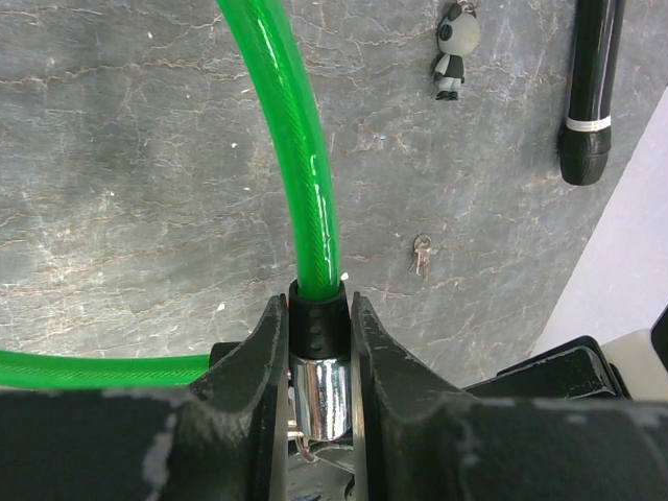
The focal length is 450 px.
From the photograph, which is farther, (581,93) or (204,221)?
(581,93)

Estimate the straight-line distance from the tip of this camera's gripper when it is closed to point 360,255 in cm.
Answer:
18.4

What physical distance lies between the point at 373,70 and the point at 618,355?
0.198 metres

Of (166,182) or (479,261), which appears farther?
(479,261)

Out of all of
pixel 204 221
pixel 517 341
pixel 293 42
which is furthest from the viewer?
pixel 517 341

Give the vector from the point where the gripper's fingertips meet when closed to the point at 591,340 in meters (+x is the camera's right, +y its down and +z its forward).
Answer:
(0.117, 0.021, 0.050)

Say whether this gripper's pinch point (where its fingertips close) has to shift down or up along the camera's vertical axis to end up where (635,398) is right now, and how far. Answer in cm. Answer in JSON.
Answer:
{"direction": "down", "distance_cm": 4.3}

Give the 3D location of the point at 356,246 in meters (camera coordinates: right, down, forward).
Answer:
(0.016, -0.003, 0.326)

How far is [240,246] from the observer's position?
0.854 feet

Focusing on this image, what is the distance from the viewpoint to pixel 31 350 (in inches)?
8.19

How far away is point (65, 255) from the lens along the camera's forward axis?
0.201 meters

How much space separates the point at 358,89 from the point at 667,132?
565 millimetres

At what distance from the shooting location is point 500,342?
58.1 cm

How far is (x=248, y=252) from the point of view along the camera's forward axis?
0.265 metres

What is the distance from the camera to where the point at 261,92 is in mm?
101

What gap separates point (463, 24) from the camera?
0.927 ft

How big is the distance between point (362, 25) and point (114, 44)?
134 millimetres

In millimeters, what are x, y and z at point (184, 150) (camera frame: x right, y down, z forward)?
(-72, -48, 216)

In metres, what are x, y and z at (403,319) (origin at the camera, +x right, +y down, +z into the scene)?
(0.062, 0.062, 0.407)

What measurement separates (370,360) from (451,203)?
30.8 centimetres

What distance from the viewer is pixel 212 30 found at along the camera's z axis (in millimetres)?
202

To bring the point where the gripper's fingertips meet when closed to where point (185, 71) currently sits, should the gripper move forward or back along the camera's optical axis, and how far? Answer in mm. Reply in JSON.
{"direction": "forward", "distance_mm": 53}

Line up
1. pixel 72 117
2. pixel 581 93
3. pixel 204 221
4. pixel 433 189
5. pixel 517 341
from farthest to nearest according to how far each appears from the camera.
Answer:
pixel 517 341, pixel 581 93, pixel 433 189, pixel 204 221, pixel 72 117

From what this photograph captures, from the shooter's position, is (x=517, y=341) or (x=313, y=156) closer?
(x=313, y=156)

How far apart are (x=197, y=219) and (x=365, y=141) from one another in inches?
4.69

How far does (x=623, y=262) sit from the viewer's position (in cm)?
64.1

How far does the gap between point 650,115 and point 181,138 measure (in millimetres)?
634
